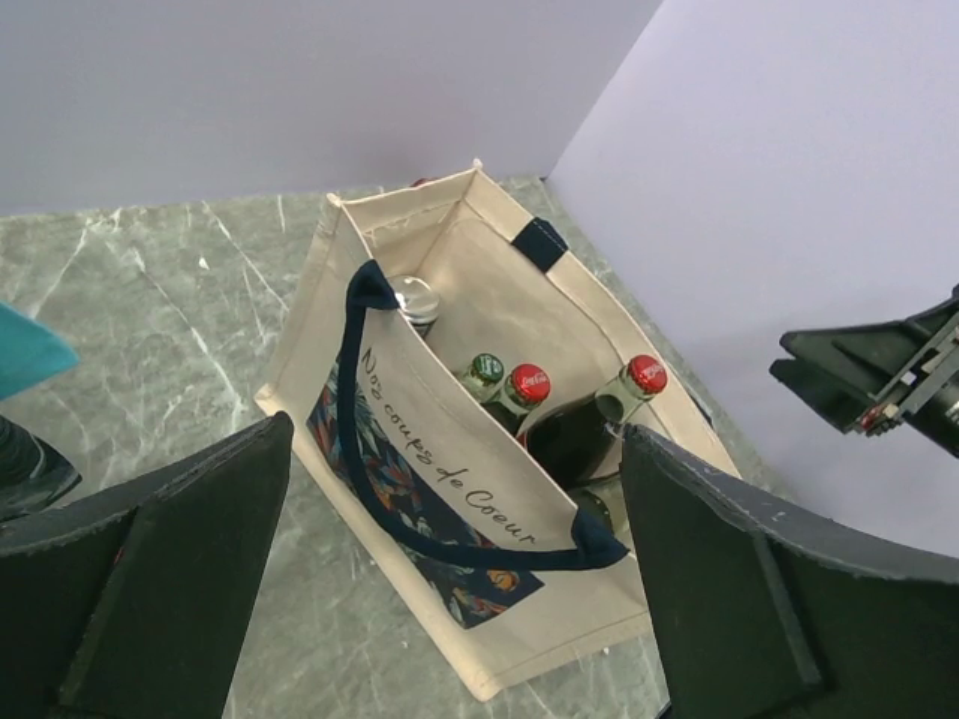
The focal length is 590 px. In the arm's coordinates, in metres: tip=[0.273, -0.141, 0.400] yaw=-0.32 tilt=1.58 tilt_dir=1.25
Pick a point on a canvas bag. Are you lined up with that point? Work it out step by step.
Canvas bag: at (520, 587)
Going straight down, the gripper lands at: (246, 701)
Error right in the picture ≈ 0.154 m
Error up in the picture ≈ 0.063 m
Picture right, in the arm's axes = (cos(yaw), sin(yaw)) = (cos(-0.32), sin(-0.32)) = (0.949, -0.315)
Picture up, in the arm's axes = (-sin(yaw), cos(yaw)) = (0.315, 0.949)
Move = error right · picture right + error up · picture up = 0.154 · (0.949, -0.315) + 0.063 · (0.315, 0.949) = (0.166, 0.011) m
Goal = tip + move = (0.273, -0.141) + (0.166, 0.011) = (0.439, -0.130) m
Distance to move = √(0.166² + 0.011²) = 0.166 m
Lined up (within 0.02 m)? 0.166 ≥ 0.02, so no
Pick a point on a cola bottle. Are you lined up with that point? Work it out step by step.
Cola bottle: at (571, 441)
Going straight down, the gripper lands at: (246, 701)
Error right in the picture ≈ 0.161 m
Error up in the picture ≈ 0.146 m
Picture right, in the arm's axes = (cos(yaw), sin(yaw)) = (cos(-0.32), sin(-0.32)) = (0.949, -0.315)
Picture up, in the arm's axes = (-sin(yaw), cos(yaw)) = (0.315, 0.949)
Move = error right · picture right + error up · picture up = 0.161 · (0.949, -0.315) + 0.146 · (0.315, 0.949) = (0.199, 0.088) m
Goal = tip + move = (0.273, -0.141) + (0.199, 0.088) = (0.472, -0.053) m
Distance to move = √(0.199² + 0.088²) = 0.218 m
Lined up (within 0.02 m)? 0.218 ≥ 0.02, so no
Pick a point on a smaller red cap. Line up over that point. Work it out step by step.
Smaller red cap: at (648, 370)
Going straight down, the gripper lands at: (246, 701)
Error right in the picture ≈ 0.170 m
Error up in the picture ≈ 0.154 m
Picture right, in the arm's axes = (cos(yaw), sin(yaw)) = (cos(-0.32), sin(-0.32)) = (0.949, -0.315)
Picture up, in the arm's axes = (-sin(yaw), cos(yaw)) = (0.315, 0.949)
Move = error right · picture right + error up · picture up = 0.170 · (0.949, -0.315) + 0.154 · (0.315, 0.949) = (0.210, 0.093) m
Goal = tip + move = (0.273, -0.141) + (0.210, 0.093) = (0.483, -0.048) m
Distance to move = √(0.210² + 0.093²) = 0.230 m
Lined up before moving (within 0.02 m)? 0.230 ≥ 0.02, so no
